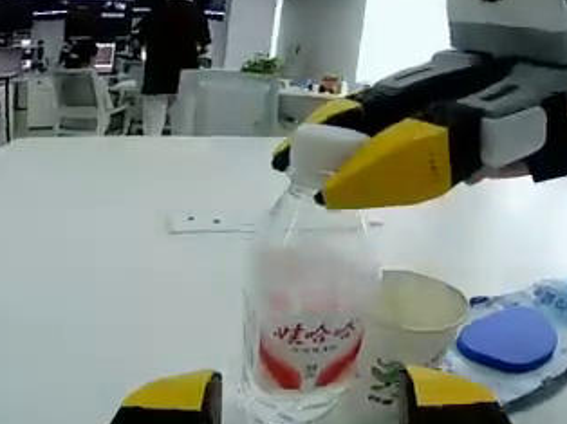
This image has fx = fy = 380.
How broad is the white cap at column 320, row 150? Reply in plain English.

Side to side, the width of the white cap at column 320, row 150 is about 1.0 inches.

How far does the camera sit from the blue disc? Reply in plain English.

The distance between the camera and the blue disc comes out to 10.9 inches.

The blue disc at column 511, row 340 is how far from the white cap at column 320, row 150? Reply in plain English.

Taking depth into account, the white cap at column 320, row 150 and the blue disc at column 511, row 340 are 10.1 inches apart.

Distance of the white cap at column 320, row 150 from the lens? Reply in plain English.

The camera depth at the white cap at column 320, row 150 is 5.3 inches.

